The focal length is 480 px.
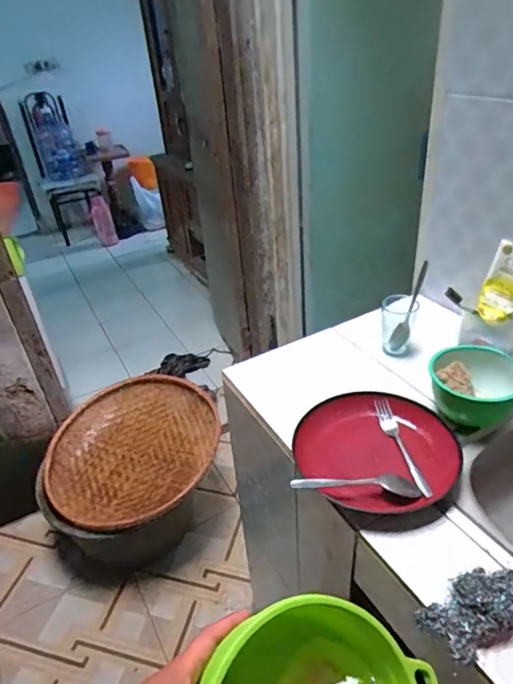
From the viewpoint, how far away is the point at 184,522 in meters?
1.617

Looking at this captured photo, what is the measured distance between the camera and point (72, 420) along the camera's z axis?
5.228 ft

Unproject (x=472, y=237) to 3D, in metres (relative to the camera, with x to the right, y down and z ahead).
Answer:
(0.407, -0.196, 0.897)

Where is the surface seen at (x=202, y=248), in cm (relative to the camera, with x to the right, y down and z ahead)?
(-32.8, -56.2, 288.5)

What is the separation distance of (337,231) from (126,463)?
40.80 inches

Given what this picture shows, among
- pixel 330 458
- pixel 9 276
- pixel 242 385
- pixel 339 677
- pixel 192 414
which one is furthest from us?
pixel 192 414

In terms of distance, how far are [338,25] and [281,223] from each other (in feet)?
1.841

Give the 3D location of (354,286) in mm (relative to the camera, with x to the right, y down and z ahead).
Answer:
(358, -203, 1749)

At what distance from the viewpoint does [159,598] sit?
143.1 centimetres

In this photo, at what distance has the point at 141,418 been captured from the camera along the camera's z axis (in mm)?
1635

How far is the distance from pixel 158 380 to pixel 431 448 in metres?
1.152

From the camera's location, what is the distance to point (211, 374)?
2.281 meters

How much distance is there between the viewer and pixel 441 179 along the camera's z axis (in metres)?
0.903

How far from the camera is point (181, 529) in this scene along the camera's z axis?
1605 mm

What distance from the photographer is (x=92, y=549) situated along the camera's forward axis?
1.548 meters

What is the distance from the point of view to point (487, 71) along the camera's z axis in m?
0.757

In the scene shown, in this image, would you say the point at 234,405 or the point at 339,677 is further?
the point at 234,405

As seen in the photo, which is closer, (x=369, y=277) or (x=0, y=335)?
(x=0, y=335)

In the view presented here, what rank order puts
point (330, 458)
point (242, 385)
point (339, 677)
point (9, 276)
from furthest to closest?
point (9, 276)
point (242, 385)
point (330, 458)
point (339, 677)

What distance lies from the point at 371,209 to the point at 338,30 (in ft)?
1.694

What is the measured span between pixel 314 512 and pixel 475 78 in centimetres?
77.3

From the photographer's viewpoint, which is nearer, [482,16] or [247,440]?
[482,16]

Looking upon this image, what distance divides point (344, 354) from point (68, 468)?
1031 millimetres
